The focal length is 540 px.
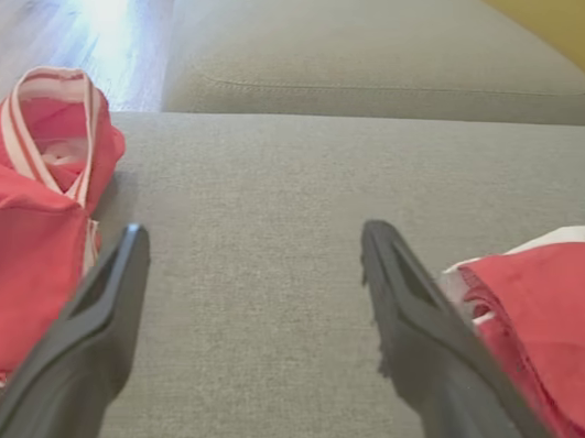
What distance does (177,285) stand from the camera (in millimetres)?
270

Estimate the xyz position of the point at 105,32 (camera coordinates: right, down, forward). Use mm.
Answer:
(-609, -609, 1683)

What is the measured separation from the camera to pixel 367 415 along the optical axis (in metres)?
0.226

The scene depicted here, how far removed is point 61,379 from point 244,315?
0.630ft

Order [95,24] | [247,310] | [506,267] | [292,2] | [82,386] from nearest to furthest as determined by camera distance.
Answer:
1. [82,386]
2. [506,267]
3. [247,310]
4. [292,2]
5. [95,24]

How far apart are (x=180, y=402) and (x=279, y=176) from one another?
0.180m

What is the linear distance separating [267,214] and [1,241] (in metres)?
0.156

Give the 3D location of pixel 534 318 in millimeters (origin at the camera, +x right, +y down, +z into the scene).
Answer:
(89, 37, 206)

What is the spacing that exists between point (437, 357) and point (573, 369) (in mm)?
141

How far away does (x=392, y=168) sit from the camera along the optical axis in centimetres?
38.4

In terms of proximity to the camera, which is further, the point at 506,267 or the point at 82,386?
the point at 506,267

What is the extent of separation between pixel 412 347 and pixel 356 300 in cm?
19.4

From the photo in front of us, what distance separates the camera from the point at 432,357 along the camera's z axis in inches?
3.08

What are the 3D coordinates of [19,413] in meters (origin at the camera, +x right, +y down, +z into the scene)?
(-0.033, 0.024, 0.064)

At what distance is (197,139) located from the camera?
40.5 centimetres

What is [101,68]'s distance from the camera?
1.443 metres

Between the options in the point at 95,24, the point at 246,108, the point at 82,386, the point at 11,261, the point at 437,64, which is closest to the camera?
the point at 82,386

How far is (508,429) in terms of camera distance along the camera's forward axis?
0.214 feet

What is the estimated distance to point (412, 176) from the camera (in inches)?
14.85

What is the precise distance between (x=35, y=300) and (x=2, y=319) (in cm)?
1.3

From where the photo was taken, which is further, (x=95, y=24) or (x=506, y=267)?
(x=95, y=24)

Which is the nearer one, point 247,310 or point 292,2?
point 247,310

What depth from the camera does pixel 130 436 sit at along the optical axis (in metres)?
0.208
